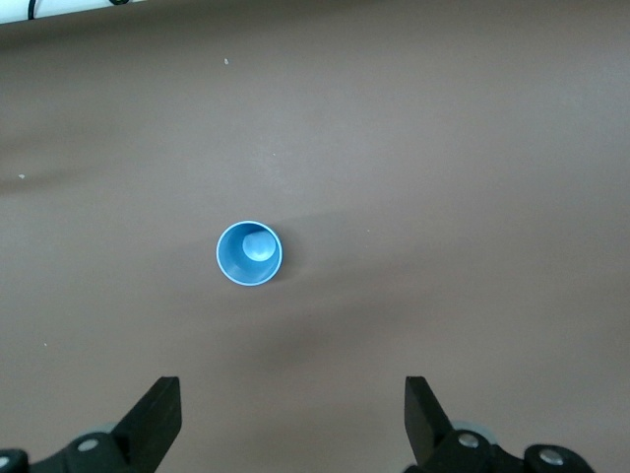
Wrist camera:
The distance from the camera to the spot at column 394, row 70 is 21.3 inches.
Going straight from the spot at column 394, row 70 to the spot at column 98, row 283 covers 20.8 inches.
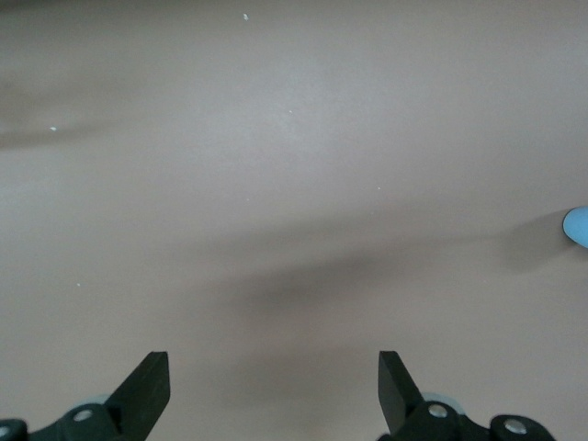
The distance from the camera to the spot at column 16, row 304 is 23.1 inches.
Going straight from the spot at column 16, row 304 to the spot at column 344, row 138 covers 23.7 inches.
